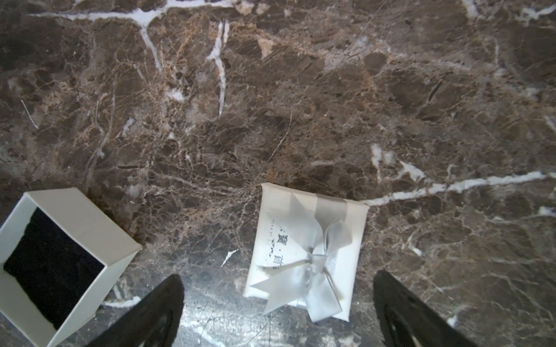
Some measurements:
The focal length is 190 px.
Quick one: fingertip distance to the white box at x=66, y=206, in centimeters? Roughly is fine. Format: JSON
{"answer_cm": 16}

